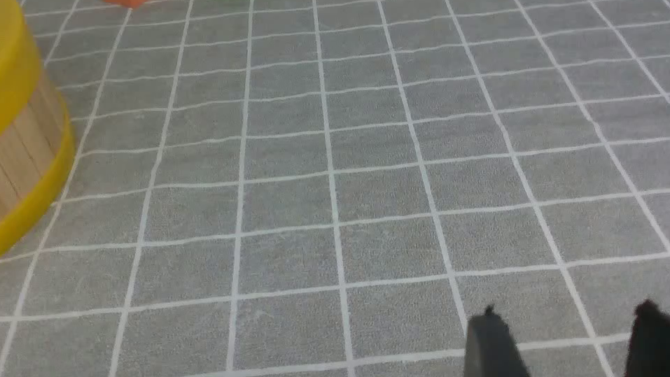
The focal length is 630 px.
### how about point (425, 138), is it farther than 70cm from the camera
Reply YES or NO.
NO

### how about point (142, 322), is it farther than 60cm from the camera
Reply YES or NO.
NO

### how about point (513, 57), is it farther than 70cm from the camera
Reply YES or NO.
NO

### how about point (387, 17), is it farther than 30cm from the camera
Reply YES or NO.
YES

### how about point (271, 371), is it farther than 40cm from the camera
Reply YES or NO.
NO

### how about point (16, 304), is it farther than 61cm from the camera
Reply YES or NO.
NO

